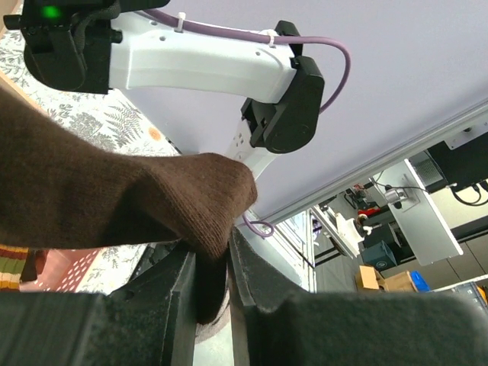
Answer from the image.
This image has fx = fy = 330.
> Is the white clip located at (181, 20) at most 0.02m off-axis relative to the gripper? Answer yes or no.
no
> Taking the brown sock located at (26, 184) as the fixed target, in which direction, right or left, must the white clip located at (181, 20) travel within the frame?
left
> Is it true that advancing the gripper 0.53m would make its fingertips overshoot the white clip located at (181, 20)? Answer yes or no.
yes
